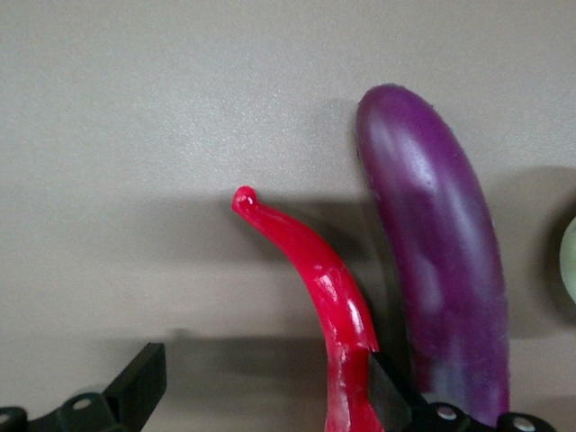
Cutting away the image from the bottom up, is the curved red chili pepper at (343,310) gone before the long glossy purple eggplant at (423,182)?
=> Yes.
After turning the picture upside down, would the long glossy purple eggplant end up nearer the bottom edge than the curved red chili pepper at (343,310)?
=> Yes.
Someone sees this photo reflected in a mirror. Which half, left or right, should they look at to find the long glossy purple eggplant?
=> Left.
